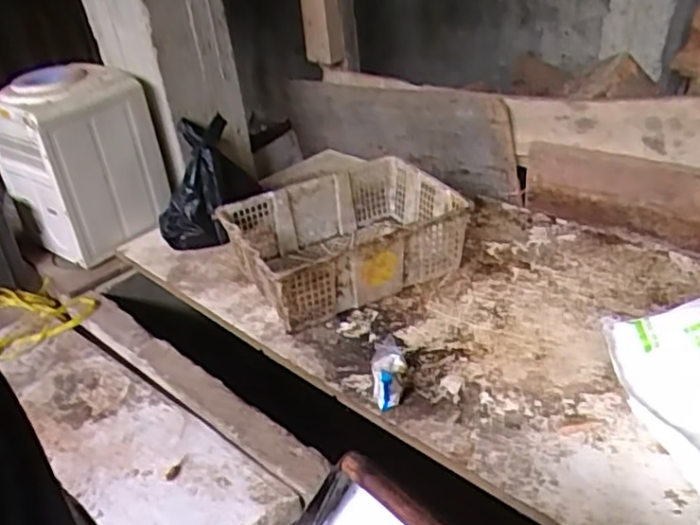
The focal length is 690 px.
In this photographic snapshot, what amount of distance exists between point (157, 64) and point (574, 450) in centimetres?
117.0

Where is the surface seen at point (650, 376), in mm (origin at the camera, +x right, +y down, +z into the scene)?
(443, 169, 1026)

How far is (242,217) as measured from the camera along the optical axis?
59.88 inches

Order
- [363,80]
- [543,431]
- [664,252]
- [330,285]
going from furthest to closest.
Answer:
[363,80], [664,252], [330,285], [543,431]

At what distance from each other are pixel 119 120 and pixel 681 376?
47.92 inches

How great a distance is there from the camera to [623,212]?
1531mm

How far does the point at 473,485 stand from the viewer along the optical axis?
102.2cm

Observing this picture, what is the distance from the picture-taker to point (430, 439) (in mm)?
1084

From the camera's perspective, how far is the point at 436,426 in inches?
43.25

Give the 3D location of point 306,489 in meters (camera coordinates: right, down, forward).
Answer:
(-0.067, 0.346, 1.049)

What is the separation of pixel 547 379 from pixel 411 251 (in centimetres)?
35.9

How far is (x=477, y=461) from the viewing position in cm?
103.7

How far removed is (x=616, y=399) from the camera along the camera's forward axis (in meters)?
1.116

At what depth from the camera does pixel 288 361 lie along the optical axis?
4.201 feet

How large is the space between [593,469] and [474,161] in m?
0.857

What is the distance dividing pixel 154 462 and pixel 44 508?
948mm

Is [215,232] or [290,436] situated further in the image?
[215,232]

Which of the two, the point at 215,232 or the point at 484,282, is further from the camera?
the point at 215,232

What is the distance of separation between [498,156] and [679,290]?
500 mm

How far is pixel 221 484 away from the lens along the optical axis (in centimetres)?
107.9

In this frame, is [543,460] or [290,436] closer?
[543,460]

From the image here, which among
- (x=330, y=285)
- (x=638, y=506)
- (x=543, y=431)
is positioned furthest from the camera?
(x=330, y=285)

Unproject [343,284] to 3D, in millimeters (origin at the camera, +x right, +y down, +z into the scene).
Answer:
(-12, 42, 1328)
